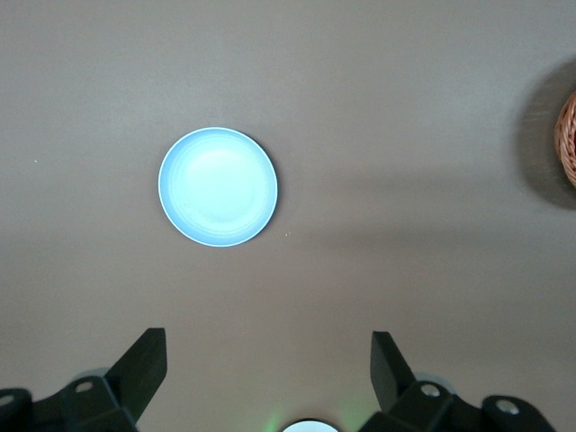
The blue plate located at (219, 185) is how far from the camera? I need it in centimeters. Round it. About 59 cm.
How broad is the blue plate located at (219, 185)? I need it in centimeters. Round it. About 20 cm.
